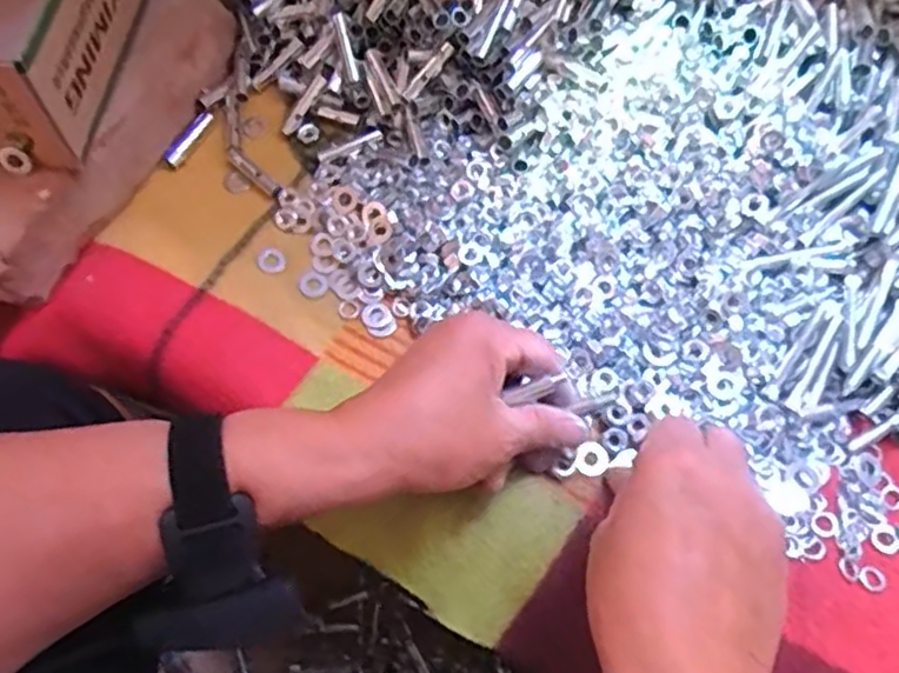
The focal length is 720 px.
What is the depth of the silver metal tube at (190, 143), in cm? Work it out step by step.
Endpoints: (210, 111), (167, 168)
True span ≈ 4.5 cm
Span in pixels = √((210 - 167)² + (168 - 111)²) = 71 px
Distance from the camera = focal length × true span / span in pixels = 720 × 4.5 / 71 = 45.6 cm
